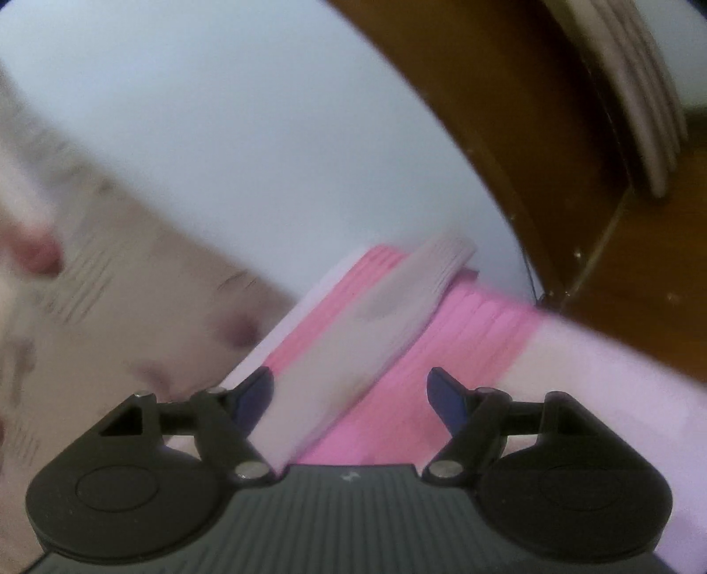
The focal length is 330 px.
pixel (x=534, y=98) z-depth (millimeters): 522
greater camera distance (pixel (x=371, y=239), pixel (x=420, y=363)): pixel (x=371, y=239)
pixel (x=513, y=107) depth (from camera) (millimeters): 517
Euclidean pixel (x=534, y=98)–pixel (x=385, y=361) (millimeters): 640
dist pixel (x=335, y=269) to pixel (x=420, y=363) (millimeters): 288
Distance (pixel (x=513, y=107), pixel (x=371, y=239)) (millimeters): 400
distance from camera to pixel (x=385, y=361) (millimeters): 252
